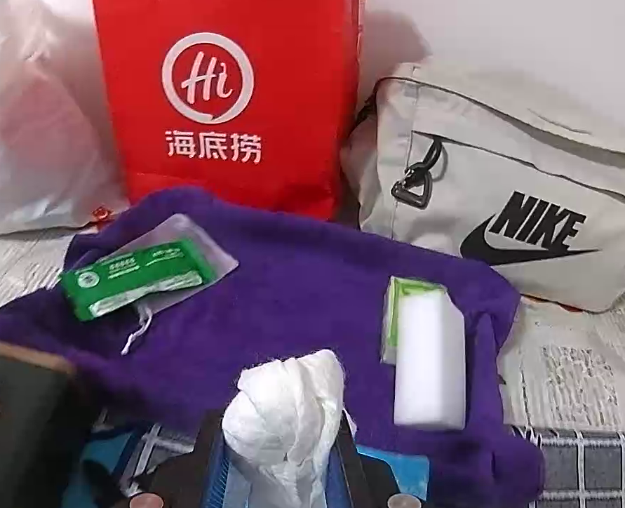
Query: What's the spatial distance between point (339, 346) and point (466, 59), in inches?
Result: Around 13.9 in.
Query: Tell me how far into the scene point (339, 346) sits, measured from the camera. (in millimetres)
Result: Around 321 mm.
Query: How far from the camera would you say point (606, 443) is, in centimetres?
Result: Around 24.6 cm.
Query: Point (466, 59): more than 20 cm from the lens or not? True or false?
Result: True.
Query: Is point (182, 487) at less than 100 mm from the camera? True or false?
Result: True.
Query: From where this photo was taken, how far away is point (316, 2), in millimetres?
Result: Around 300 mm.
